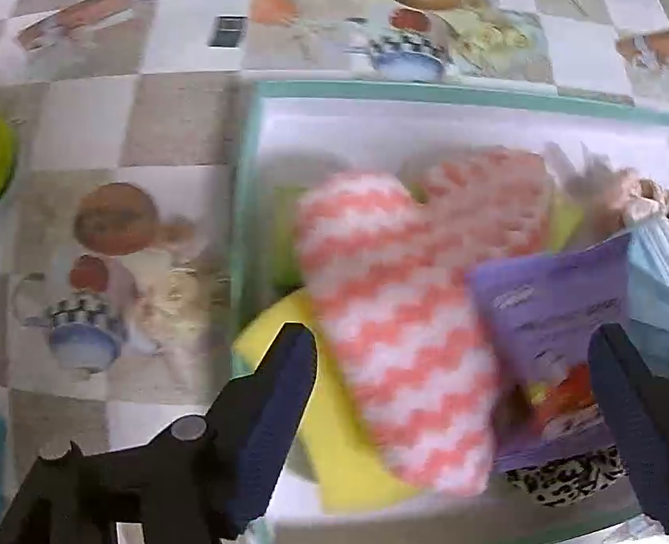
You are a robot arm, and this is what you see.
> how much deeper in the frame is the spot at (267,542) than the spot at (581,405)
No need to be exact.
about 0.05 m
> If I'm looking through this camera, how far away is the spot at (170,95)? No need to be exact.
about 0.26 m
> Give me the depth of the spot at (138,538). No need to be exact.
about 0.21 m
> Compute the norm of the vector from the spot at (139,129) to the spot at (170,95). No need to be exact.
about 0.03 m
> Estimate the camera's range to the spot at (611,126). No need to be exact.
about 0.26 m
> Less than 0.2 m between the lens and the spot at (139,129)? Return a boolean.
false
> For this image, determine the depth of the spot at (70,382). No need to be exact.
about 0.22 m
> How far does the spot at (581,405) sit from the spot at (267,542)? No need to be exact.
about 0.16 m
